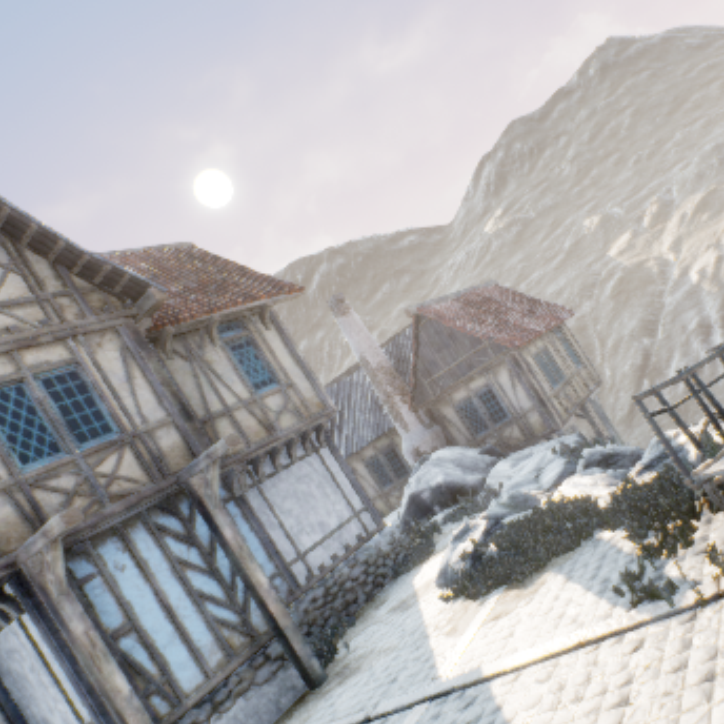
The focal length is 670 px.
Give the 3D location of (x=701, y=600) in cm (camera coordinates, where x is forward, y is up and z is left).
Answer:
(559, -214, -305)

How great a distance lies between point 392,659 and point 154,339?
7.81 meters

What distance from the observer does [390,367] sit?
24.2m

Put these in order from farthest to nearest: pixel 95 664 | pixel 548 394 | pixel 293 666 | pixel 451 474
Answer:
1. pixel 548 394
2. pixel 451 474
3. pixel 293 666
4. pixel 95 664

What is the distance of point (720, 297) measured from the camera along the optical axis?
4580 cm

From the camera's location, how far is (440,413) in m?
23.6

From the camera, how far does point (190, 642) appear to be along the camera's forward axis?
10440 millimetres

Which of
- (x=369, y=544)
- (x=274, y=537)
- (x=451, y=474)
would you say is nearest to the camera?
(x=274, y=537)

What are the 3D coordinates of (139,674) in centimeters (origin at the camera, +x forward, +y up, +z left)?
(983, -441, 304)

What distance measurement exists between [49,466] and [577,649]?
7.77 metres

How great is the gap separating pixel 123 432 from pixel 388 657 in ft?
17.9

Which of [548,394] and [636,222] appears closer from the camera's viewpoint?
[548,394]

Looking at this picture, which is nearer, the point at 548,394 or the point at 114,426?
the point at 114,426

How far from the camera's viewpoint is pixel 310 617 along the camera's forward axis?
44.4 ft

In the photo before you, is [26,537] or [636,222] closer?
[26,537]

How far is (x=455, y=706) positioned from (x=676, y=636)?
103 inches

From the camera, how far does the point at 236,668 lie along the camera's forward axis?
1065 cm

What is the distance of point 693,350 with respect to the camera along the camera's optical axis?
43.8 meters

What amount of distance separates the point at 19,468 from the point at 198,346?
5140 millimetres

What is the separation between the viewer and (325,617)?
45.1 ft

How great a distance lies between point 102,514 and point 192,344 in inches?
196

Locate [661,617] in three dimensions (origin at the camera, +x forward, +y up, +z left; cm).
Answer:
(585, -238, -279)

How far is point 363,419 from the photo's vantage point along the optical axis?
2662 cm
